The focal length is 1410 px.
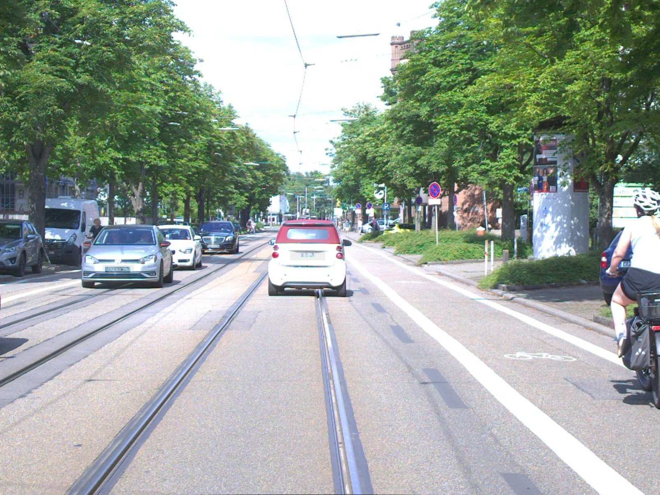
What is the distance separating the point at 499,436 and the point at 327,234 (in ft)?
57.9

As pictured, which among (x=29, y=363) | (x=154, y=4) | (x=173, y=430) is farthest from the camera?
(x=154, y=4)

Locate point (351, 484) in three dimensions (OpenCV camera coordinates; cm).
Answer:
(13, 137, 826)

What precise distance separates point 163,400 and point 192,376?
5.50ft

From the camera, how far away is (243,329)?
762 inches

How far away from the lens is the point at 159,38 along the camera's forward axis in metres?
43.7

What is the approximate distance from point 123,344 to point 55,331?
2279 millimetres

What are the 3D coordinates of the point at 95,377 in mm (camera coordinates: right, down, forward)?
(-2228, 1230, 13406)

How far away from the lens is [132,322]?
20584 millimetres

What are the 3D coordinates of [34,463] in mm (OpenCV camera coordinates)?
(-1824, 1327, 8715)

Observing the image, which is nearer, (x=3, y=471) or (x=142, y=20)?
(x=3, y=471)

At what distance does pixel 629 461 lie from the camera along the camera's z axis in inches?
365

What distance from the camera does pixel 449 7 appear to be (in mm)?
56197

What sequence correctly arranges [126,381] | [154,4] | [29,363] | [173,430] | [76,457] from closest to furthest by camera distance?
[76,457], [173,430], [126,381], [29,363], [154,4]

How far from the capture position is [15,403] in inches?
455

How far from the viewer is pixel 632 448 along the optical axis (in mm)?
9872

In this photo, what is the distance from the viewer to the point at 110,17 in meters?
43.4

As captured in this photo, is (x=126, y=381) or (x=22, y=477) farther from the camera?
(x=126, y=381)

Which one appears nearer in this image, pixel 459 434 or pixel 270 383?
pixel 459 434

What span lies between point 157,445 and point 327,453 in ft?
3.89

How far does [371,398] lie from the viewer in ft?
40.1

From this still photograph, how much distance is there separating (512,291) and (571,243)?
26.5ft

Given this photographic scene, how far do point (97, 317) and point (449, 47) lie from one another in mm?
35578
